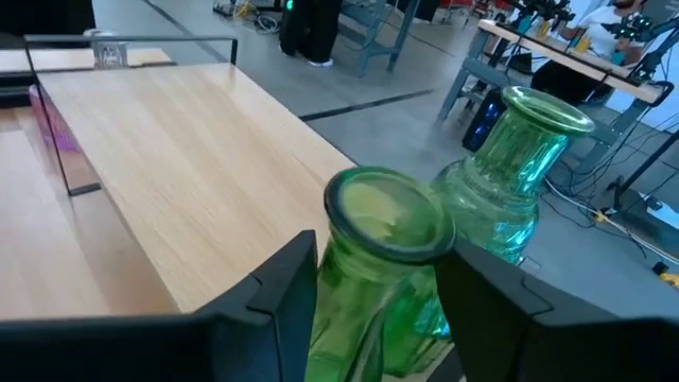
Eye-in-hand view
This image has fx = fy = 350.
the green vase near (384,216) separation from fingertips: 0.018 m.
